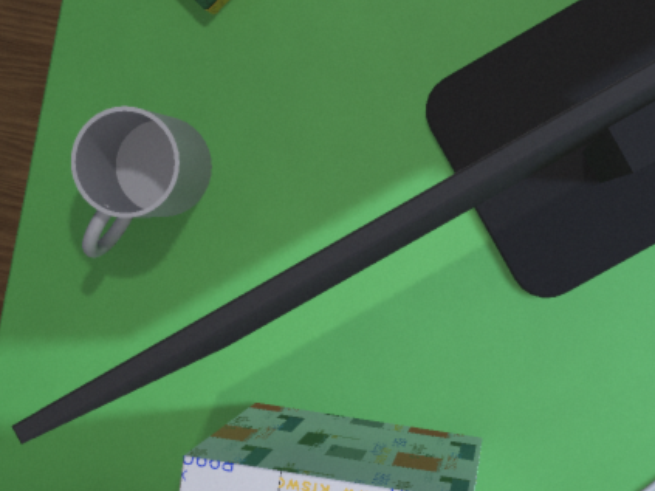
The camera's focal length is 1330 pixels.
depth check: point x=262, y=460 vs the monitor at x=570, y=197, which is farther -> The monitor at x=570, y=197.
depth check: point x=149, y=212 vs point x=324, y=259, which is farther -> Point x=149, y=212.
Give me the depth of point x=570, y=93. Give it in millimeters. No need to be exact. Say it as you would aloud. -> Nine hundred four millimetres.
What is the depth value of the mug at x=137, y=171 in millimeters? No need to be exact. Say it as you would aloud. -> Nine hundred fifty-five millimetres.
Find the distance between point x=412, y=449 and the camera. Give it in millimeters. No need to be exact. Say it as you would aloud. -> Eight hundred fifty millimetres.
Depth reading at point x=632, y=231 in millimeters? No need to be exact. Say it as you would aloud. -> Nine hundred millimetres.
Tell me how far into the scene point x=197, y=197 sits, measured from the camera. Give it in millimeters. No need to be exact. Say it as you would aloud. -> Nine hundred forty-one millimetres.
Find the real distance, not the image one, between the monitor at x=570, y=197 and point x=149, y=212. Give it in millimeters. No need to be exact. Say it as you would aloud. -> Two hundred eighty-four millimetres.
